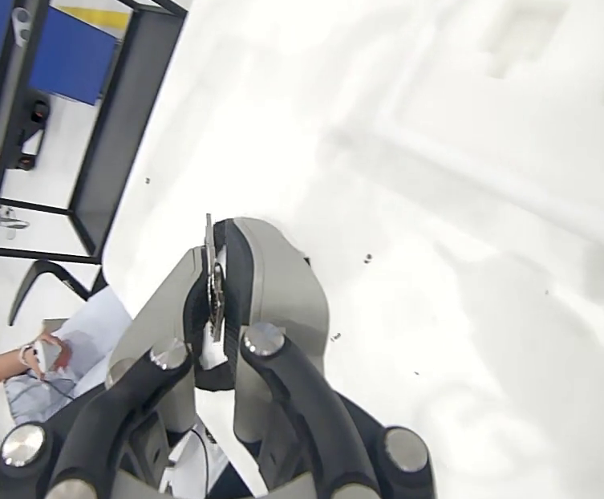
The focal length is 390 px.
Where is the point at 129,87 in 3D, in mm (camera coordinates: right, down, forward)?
(-537, -503, 1105)

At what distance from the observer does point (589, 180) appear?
0.842ft

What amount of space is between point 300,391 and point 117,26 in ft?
9.12

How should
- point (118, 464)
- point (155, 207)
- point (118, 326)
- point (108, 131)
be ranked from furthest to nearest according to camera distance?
point (108, 131) > point (118, 326) > point (155, 207) > point (118, 464)

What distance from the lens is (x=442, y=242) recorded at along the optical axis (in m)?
0.34

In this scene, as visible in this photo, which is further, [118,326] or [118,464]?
[118,326]

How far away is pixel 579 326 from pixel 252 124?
1.257ft

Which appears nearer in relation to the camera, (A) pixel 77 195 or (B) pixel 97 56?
(A) pixel 77 195

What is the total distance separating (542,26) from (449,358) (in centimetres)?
24.7

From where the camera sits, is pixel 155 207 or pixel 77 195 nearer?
pixel 155 207

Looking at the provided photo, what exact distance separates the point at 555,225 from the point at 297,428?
287 mm

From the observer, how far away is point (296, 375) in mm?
81

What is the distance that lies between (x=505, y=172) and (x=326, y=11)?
0.930 feet

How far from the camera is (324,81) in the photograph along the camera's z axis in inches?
16.75

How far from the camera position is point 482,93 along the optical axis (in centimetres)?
29.8

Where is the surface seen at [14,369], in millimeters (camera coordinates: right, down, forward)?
(-705, 299, 815)

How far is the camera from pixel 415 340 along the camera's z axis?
0.34 metres

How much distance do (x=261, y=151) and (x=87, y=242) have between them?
0.97 m

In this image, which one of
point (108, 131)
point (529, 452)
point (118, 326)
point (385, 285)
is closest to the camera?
point (529, 452)

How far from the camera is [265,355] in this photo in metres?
0.08

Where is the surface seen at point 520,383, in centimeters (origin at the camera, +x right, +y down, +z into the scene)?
(15.3, 9.6, 29.6)

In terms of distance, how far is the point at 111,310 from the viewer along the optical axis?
0.76 m

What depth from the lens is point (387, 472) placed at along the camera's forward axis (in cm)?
7.0
